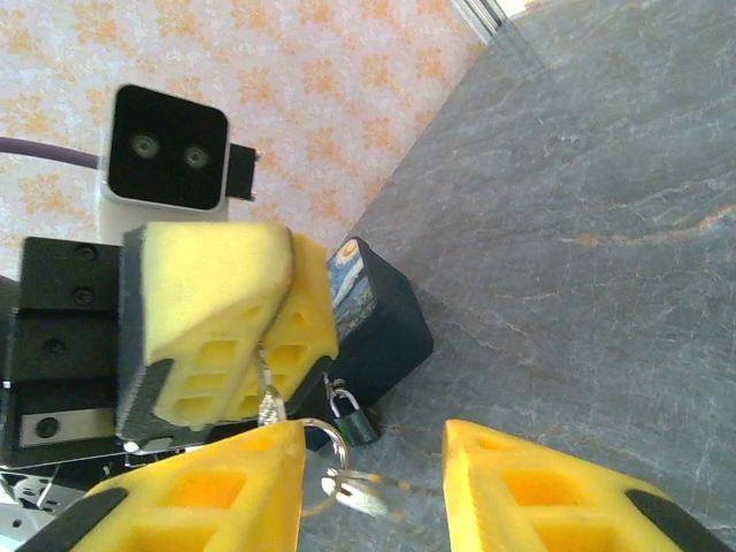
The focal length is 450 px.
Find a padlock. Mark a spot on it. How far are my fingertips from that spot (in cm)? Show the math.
Where the fingertips would meet: at (374, 441), depth ≈ 9.3 cm
Padlock: at (357, 428), depth ≈ 37.9 cm
Forward = object depth − fingertip depth = 37.9 − 9.3 = 28.6 cm
Right of the fingertips ≈ -1.4 cm
Down from the fingertips ≈ 9.7 cm
Straight-line distance = √(forward² + right² + down²) = √(28.6² + (-1.4)² + 9.7²) = 30.2 cm
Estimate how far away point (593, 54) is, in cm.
45.2
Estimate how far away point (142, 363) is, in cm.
9.8
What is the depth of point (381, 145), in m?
0.728
